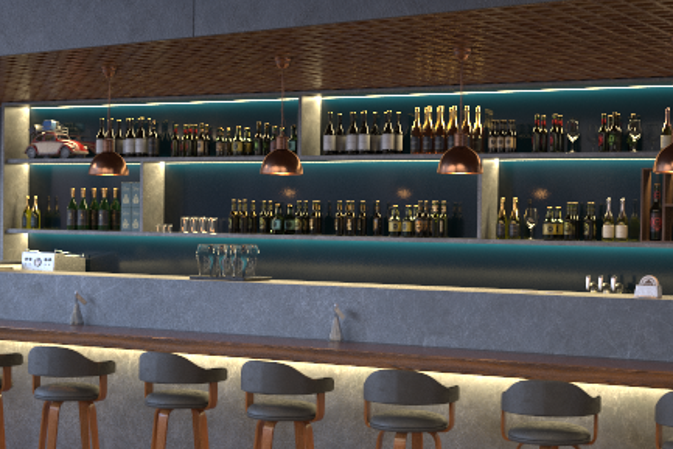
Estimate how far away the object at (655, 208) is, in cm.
883.8
